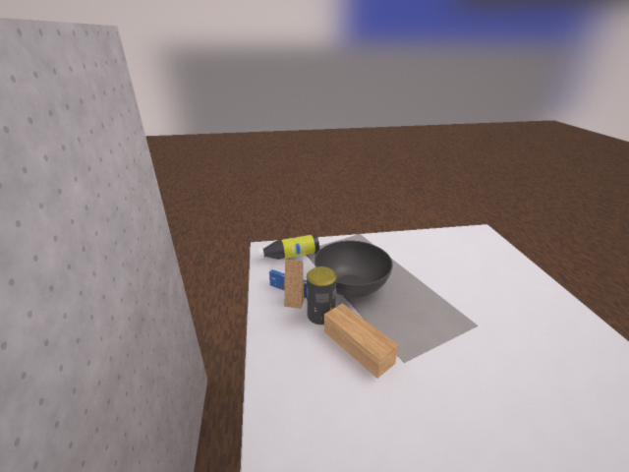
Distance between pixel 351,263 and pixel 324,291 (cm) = 24.3
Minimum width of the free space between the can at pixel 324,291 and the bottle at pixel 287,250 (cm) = 20.7
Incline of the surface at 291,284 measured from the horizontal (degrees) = 75
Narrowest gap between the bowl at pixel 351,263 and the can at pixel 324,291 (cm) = 0.8
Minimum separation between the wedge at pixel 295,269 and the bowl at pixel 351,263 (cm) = 3.8
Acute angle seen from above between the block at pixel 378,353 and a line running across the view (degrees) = 50
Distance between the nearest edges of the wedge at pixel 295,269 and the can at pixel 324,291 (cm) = 2.2
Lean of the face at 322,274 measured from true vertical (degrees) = 90
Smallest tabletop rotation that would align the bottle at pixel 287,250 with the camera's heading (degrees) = 72
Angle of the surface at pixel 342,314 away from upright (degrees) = 90
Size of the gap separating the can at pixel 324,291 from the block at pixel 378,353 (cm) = 0.9
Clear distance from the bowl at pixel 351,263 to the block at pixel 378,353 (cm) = 3.8
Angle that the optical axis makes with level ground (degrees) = 31
